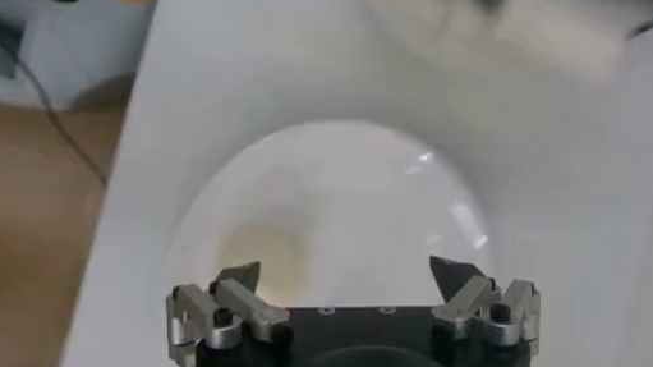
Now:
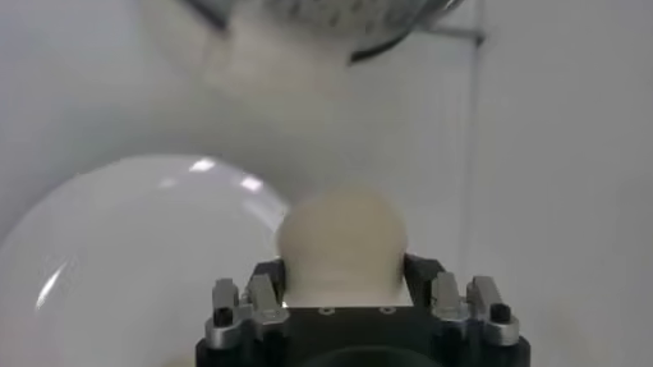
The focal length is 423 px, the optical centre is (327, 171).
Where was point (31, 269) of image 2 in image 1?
[219, 220]
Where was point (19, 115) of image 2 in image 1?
[223, 67]
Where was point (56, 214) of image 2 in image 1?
[248, 170]
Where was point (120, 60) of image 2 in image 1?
[320, 20]
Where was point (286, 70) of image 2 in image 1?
[563, 47]
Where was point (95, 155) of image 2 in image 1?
[285, 115]
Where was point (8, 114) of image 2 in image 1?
[214, 65]
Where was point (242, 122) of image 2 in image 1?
[428, 99]
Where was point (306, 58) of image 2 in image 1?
[588, 34]
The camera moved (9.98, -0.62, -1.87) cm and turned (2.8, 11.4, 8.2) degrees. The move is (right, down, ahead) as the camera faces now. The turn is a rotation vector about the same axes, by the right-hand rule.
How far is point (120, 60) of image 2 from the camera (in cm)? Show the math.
Same point in image 1: (320, 20)
Lens distortion: small
Corrected for the turn = (320, 20) rotated by (-2.8, -11.4, -8.2) degrees = (215, 48)
Disparity in x = 215 - 120 = 95 px
Pixels from centre = 215 - 327 = -112 px
Depth = (focal length · move right - pixels from centre · move ahead) / disparity = (423 · 9.98 - (-112) · (-1.87)) / 95 = (4221.54 - 209.44) / 95 = 4012.1 / 95 = 42.2 cm
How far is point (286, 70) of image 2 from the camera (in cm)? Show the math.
Same point in image 1: (563, 47)
Lens distortion: small
Corrected for the turn = (563, 47) rotated by (-2.8, -11.4, -8.2) degrees = (444, 54)
Disparity in x = 444 - 286 = 158 px
Pixels from centre = 444 - 327 = 117 px
Depth = (focal length · move right - pixels from centre · move ahead) / disparity = (423 · 9.98 - 117 · (-1.87)) / 158 = (4221.54 - (-218.79)) / 158 = 4440.33 / 158 = 28.1 cm
